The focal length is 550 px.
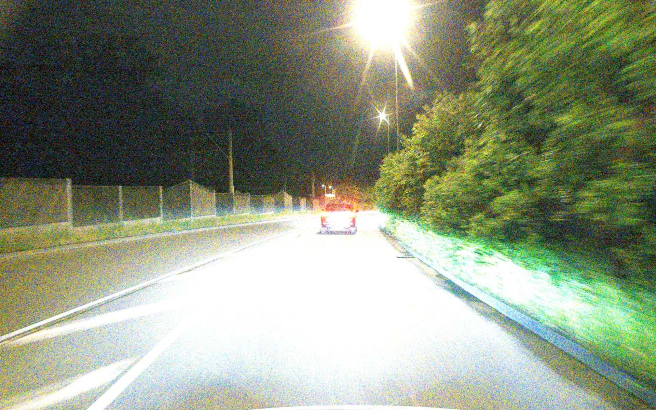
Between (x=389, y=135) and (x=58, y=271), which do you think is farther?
(x=389, y=135)

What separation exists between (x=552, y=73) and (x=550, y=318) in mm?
2715

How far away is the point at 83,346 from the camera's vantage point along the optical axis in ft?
19.7

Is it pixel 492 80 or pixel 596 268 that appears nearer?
pixel 596 268

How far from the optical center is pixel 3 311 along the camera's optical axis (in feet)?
26.2

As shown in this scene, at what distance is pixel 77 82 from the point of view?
79.5m

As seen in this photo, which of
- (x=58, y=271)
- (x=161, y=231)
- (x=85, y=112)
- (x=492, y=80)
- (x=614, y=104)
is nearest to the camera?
(x=614, y=104)

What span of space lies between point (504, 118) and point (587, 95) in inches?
195

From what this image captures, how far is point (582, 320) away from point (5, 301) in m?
8.48

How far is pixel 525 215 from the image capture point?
8.74 m

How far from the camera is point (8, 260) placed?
15.4m

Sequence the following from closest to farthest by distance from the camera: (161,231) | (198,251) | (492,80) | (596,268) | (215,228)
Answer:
1. (596,268)
2. (492,80)
3. (198,251)
4. (161,231)
5. (215,228)

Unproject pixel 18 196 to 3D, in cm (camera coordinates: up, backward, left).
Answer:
(14, -1755, 1000)

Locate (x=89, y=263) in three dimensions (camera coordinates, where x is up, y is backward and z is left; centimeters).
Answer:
(-156, -1461, 646)

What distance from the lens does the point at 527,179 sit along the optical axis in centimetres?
933

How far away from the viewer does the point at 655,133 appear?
5.31 meters

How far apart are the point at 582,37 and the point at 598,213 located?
179 centimetres

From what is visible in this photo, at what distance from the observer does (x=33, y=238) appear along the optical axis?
1774 cm

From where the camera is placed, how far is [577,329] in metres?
5.90

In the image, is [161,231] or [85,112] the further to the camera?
[85,112]

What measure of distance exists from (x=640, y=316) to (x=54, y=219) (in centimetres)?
1922

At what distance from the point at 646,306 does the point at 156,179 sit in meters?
62.3

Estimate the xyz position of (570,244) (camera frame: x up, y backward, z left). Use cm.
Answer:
(-56, -755, -324)
